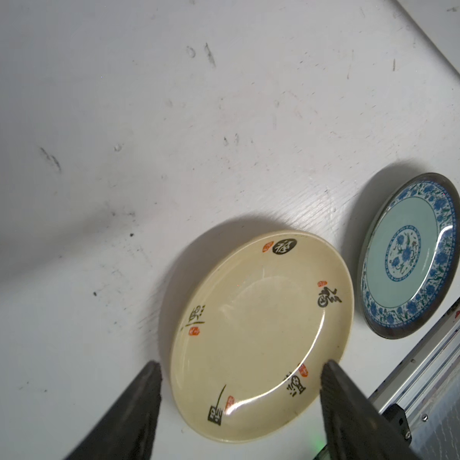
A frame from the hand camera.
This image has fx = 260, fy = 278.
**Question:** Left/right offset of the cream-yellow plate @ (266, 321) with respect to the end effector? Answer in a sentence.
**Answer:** Measured left/right from the fingertips, the cream-yellow plate @ (266, 321) sits 2.2 centimeters right.

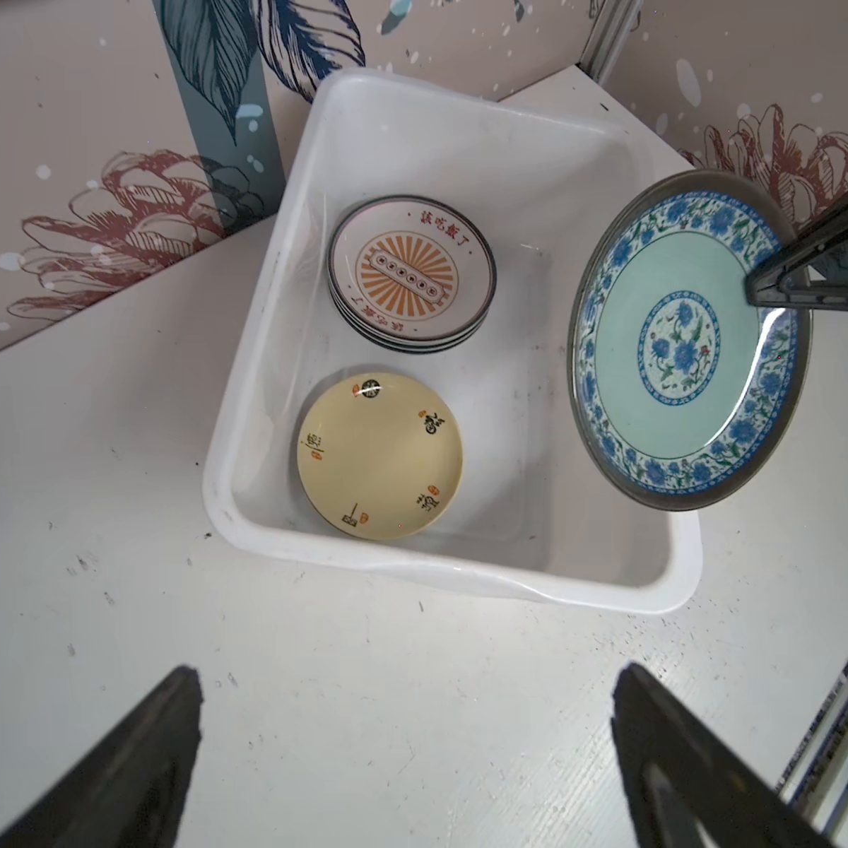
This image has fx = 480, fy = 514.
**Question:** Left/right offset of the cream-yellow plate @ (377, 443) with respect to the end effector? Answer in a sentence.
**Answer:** Measured left/right from the fingertips, the cream-yellow plate @ (377, 443) sits 2.1 centimeters left.

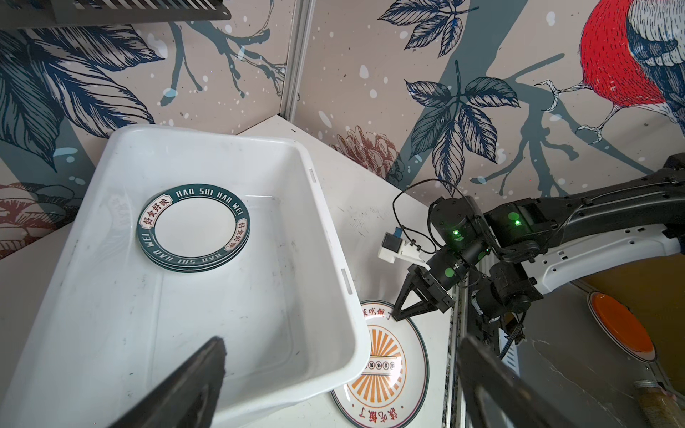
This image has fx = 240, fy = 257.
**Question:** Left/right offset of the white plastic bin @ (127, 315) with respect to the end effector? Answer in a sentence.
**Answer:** Measured left/right from the fingertips, the white plastic bin @ (127, 315) sits 30.4 centimeters left.

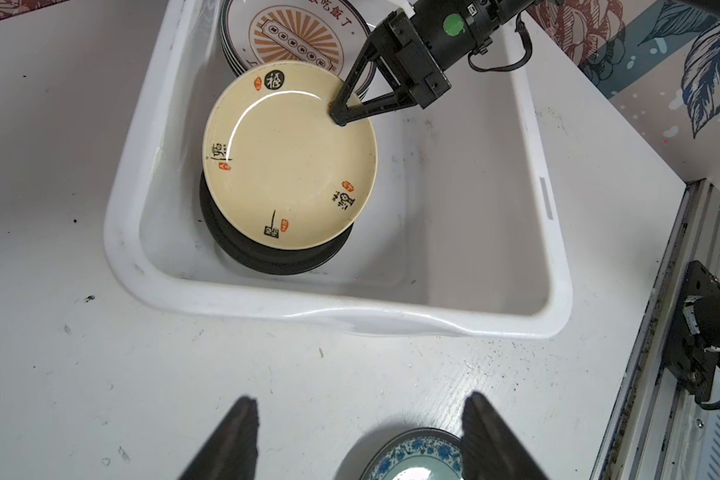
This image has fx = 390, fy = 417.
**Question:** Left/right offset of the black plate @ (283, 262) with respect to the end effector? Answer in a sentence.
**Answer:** Measured left/right from the fingertips, the black plate @ (283, 262) sits 6.4 centimeters left.

